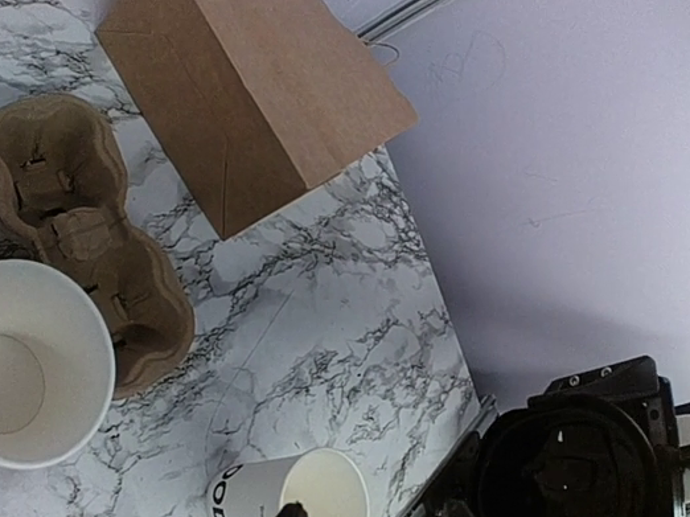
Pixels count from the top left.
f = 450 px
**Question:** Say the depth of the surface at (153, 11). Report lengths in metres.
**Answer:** roughly 0.331 m

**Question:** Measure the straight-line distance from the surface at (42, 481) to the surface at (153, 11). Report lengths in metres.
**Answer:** roughly 0.378 m

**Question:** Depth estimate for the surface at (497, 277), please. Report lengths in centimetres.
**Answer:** roughly 74.4 cm

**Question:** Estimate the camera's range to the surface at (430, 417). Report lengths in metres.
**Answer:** roughly 0.589 m

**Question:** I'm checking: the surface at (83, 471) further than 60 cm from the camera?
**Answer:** nope

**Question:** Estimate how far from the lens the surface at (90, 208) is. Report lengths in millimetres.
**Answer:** roughly 267 mm

